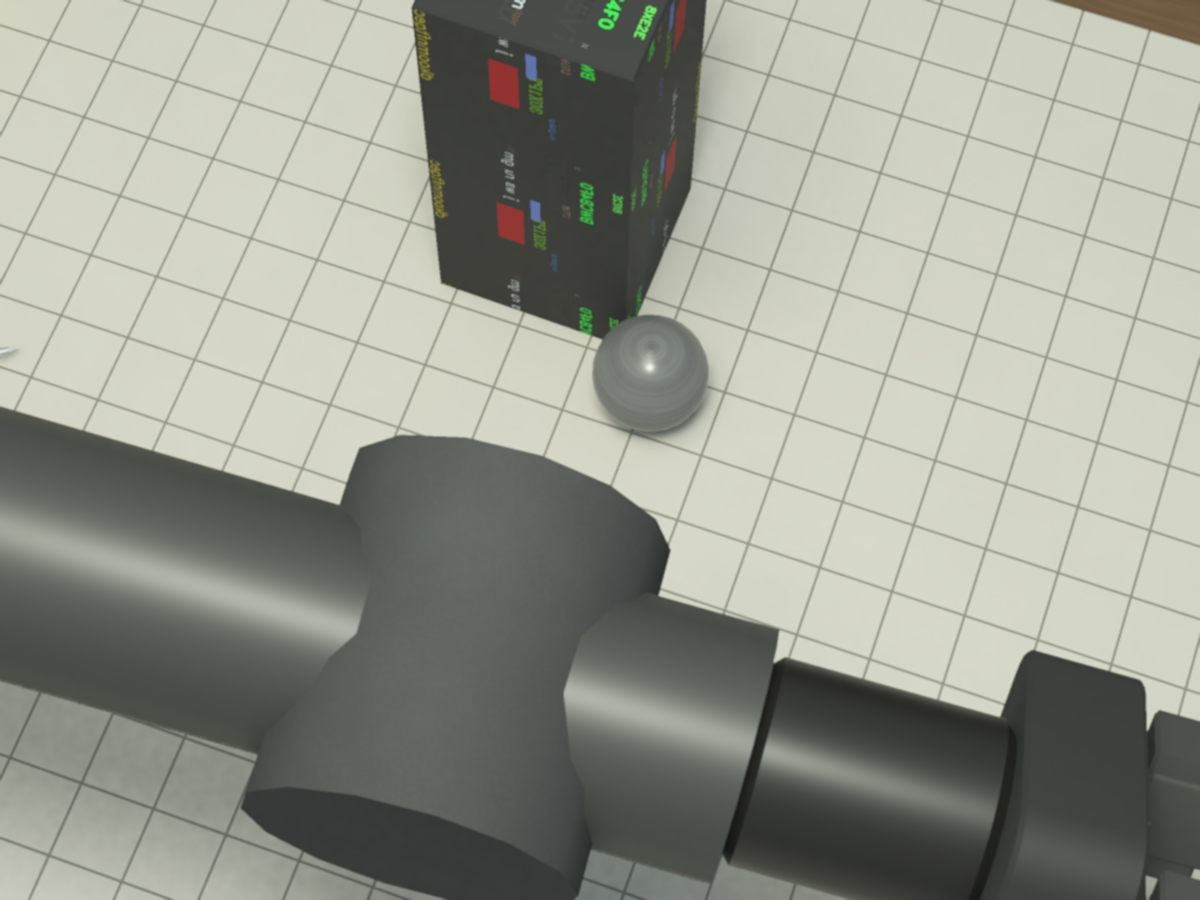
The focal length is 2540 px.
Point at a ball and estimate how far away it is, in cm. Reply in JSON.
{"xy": [650, 372], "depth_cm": 84.4}
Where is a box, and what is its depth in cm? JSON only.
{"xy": [558, 147], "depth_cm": 77.8}
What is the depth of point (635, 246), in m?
0.83
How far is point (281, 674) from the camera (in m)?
0.57
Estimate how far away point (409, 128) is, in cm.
92.3
